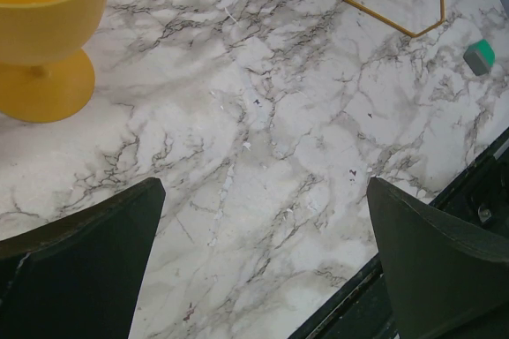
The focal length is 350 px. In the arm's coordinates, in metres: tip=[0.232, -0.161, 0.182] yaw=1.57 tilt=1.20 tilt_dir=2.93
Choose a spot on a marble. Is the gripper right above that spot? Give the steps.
Marble: at (249, 89)
Spot straight below the gripper: (177, 212)
Error right in the picture ≈ 0.060 m
Error up in the picture ≈ 0.124 m
Picture right, in the arm's axes = (cos(yaw), sin(yaw)) = (cos(1.57), sin(1.57)) = (0.001, 1.000)
Picture up, in the arm's axes = (-sin(yaw), cos(yaw)) = (-1.000, 0.001)
Move = error right × picture right + error up × picture up = 0.060 × (0.001, 1.000) + 0.124 × (-1.000, 0.001) = (-0.124, 0.060) m
Target = tip + move = (0.232, -0.161) + (-0.124, 0.060) = (0.108, -0.101) m
Distance to move = √((-0.124)² + 0.060²) = 0.138 m
Lined up (within 0.02 m)? 0.138 ≥ 0.02, so no
